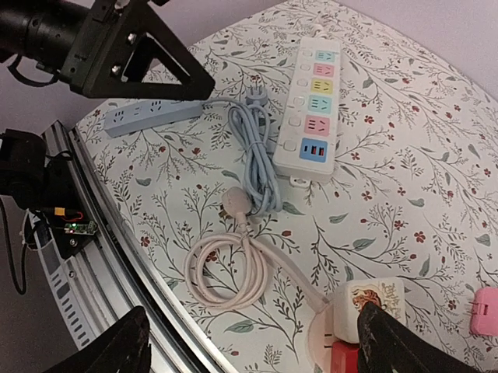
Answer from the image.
How wide does the hand have to open to take the pale pink plug? Roughly is fine. Write numbers in words. Four centimetres
camera to the pale pink plug distance pls
Roughly is fine. Write numbers in words. Thirty-one centimetres
how far away is the white cube socket from the camera in this shot
Roughly is fine. Write numbers in words. Nineteen centimetres
